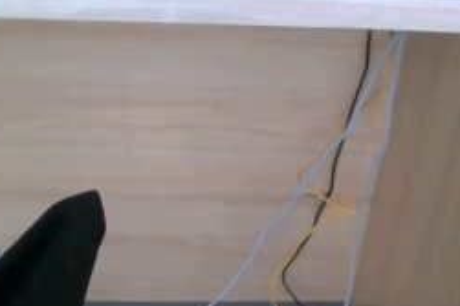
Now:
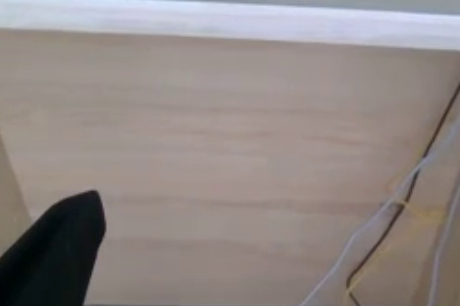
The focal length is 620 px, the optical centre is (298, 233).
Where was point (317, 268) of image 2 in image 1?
[251, 260]
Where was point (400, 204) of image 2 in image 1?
[316, 194]
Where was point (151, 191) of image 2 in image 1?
[73, 185]
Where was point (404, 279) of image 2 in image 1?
[338, 271]
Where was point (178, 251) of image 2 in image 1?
[109, 245]
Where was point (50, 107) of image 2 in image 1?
out of view
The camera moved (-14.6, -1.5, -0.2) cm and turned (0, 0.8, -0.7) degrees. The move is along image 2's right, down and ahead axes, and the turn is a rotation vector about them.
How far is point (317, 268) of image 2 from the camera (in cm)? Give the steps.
Same point in image 1: (251, 260)
Lens distortion: small
Without the rotation = (251, 260) rotated by (0, -0.8, 0.7) degrees = (242, 259)
Parallax in x = 242 − 317 = -75 px
Pixels from centre = 242 − 298 = -56 px
Depth = (focal length × move right − pixels from centre × move ahead) ÷ parallax = (620 × (-14.6) − (-56) × (-0.2)) ÷ (-75) = (-9052 − 11.2) ÷ (-75) = -9063.2 ÷ (-75) = 120.8 cm
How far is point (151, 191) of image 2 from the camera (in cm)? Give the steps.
Same point in image 1: (73, 185)
Lens distortion: small
Without the rotation = (73, 185) rotated by (0, -0.8, 0.7) degrees = (64, 182)
Parallax in x = 64 − 151 = -87 px
Pixels from centre = 64 − 298 = -234 px
Depth = (focal length × move right − pixels from centre × move ahead) ÷ parallax = (620 × (-14.6) − (-234) × (-0.2)) ÷ (-87) = (-9052 − 46.8) ÷ (-87) = -9098.8 ÷ (-87) = 104.6 cm
